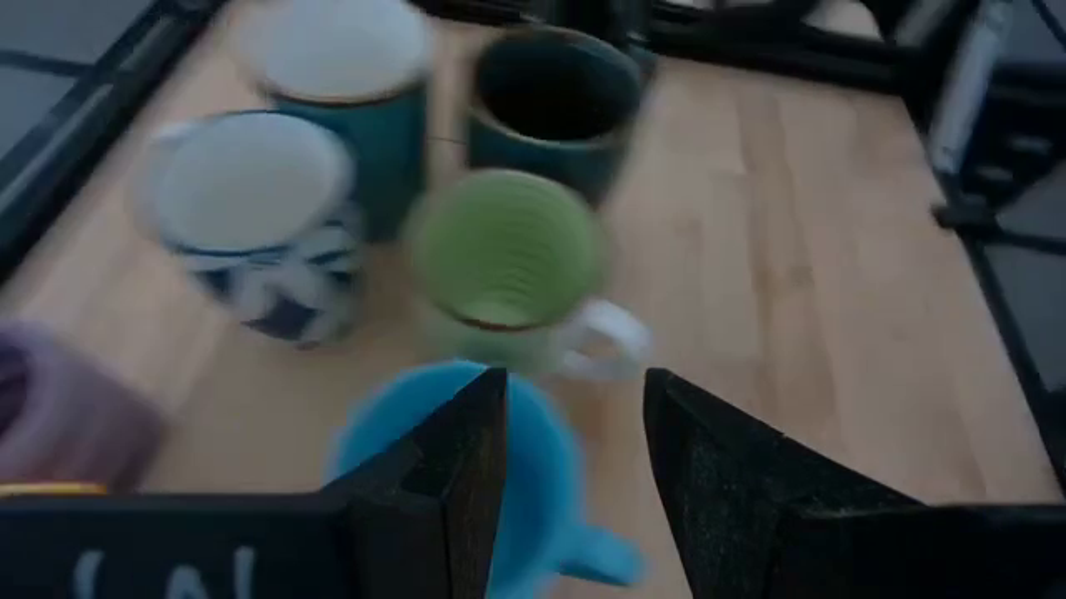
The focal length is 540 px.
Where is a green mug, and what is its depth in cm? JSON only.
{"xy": [505, 235], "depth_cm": 26.9}
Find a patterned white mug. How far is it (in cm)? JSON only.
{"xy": [245, 208], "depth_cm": 21.6}
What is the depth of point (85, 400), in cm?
23.8
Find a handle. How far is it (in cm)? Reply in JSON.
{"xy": [605, 318], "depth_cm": 23.7}
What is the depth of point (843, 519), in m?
0.051
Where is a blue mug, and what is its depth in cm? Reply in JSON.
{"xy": [550, 546], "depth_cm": 17.5}
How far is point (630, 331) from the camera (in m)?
0.239
